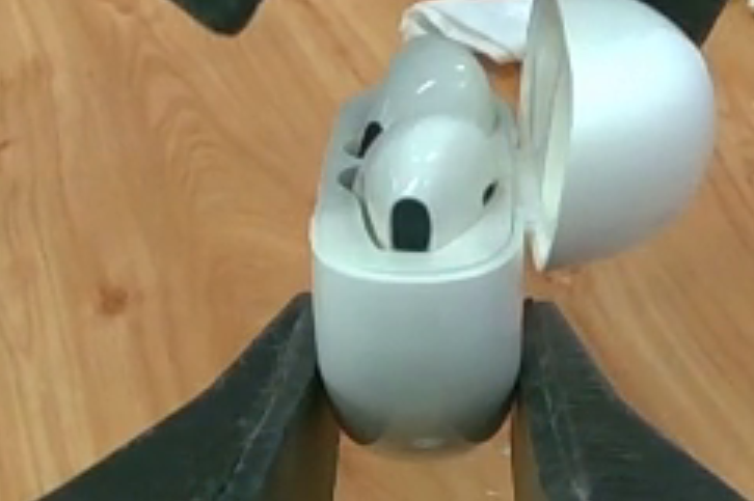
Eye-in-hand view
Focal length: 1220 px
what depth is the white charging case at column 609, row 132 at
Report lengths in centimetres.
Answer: 10.7 centimetres
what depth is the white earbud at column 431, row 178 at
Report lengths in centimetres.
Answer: 11.1 centimetres
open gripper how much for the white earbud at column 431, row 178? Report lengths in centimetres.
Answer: 1.4 centimetres
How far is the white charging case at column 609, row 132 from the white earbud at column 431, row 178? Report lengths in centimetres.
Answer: 1.7 centimetres
